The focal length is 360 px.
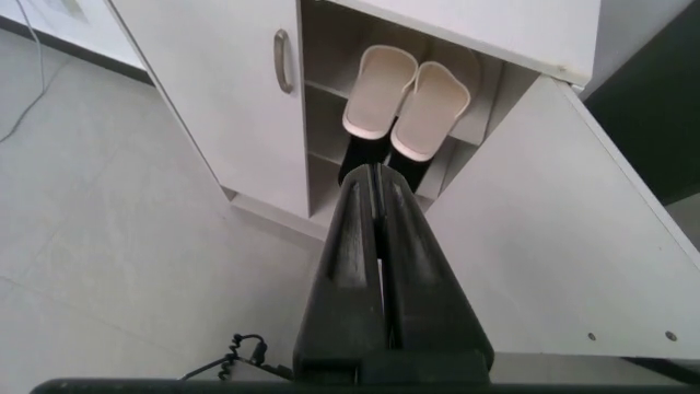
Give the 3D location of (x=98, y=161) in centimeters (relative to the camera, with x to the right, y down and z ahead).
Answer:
(-87.8, -11.8, 124.8)

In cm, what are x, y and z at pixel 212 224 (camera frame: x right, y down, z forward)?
(-45.4, 10.0, 119.3)

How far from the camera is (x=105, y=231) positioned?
117.5 centimetres

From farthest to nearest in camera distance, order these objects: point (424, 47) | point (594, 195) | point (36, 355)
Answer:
point (36, 355), point (424, 47), point (594, 195)

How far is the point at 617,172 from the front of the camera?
324 mm

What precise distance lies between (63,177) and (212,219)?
0.55m

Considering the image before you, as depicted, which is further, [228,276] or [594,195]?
[228,276]

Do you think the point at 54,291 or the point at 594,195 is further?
the point at 54,291

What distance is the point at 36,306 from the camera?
109.3cm

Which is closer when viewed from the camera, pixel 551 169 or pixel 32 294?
pixel 551 169

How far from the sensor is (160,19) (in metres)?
0.49

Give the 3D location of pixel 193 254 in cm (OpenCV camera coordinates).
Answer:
(-50.6, 19.3, 115.9)

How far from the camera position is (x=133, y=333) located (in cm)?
107.2

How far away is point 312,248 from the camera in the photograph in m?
1.18

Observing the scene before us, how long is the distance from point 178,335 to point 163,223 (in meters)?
0.36

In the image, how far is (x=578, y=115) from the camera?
33.7cm

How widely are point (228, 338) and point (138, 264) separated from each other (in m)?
0.38

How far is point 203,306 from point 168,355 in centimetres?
16.2

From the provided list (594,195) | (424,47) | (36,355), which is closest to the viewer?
(594,195)

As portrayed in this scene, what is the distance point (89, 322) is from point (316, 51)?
1074 millimetres

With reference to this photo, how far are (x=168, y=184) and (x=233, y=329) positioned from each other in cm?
54.0

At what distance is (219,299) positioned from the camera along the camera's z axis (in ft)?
3.66

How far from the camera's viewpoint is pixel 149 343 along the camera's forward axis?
1063 mm
